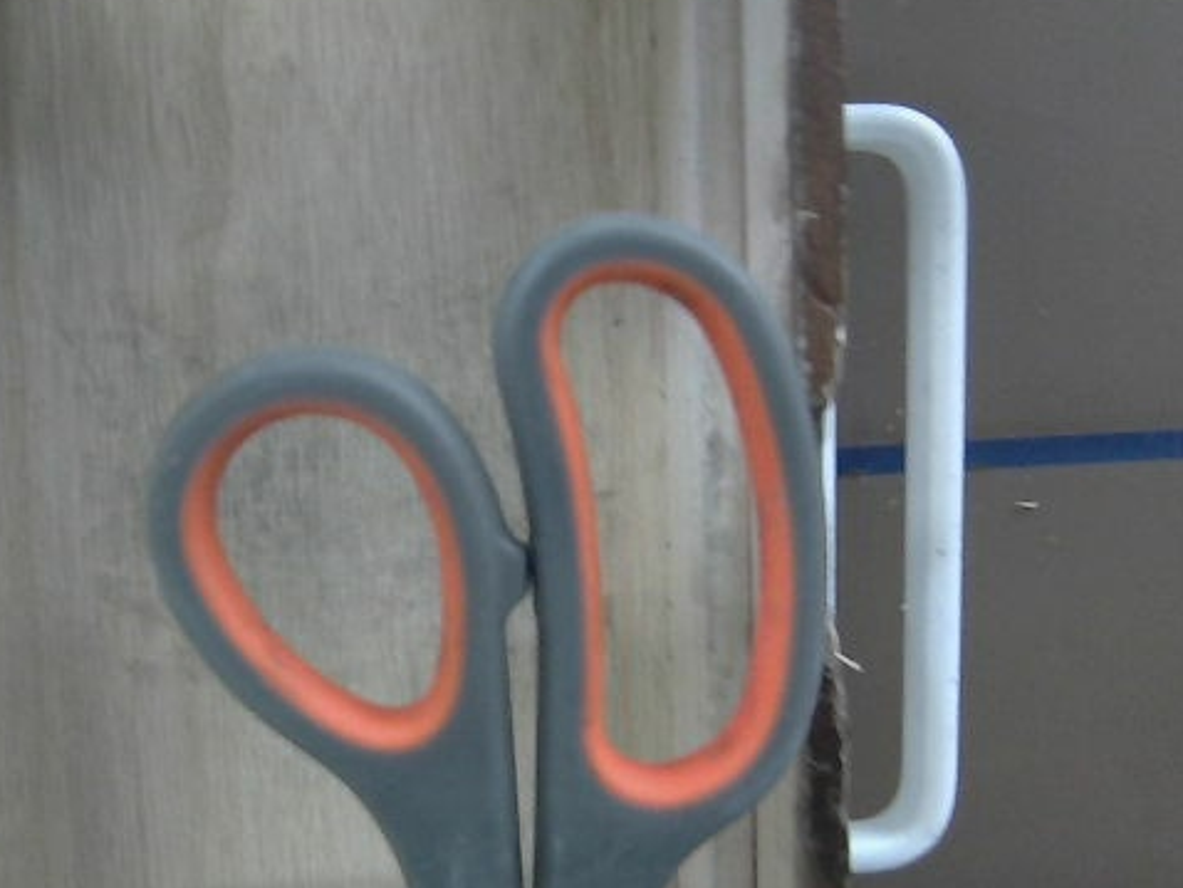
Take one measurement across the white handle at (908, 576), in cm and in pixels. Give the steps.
Real size ≈ 16.1 cm
Opposite edges: (905, 109), (910, 861)
Size in pixels = √((910 - 905)² + (861 - 109)²) = 752 px
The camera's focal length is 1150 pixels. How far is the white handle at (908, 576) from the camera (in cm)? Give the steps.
Depth = focal length × real size / size in pixels = 1150 × 16.1 / 752 = 24.6 cm
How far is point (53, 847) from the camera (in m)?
0.288
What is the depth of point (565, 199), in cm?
27.1
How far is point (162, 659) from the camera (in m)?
0.282
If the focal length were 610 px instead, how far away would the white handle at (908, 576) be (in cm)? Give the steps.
Depth = focal length × real size / size in pixels = 610 × 16.1 / 752 = 13.1 cm
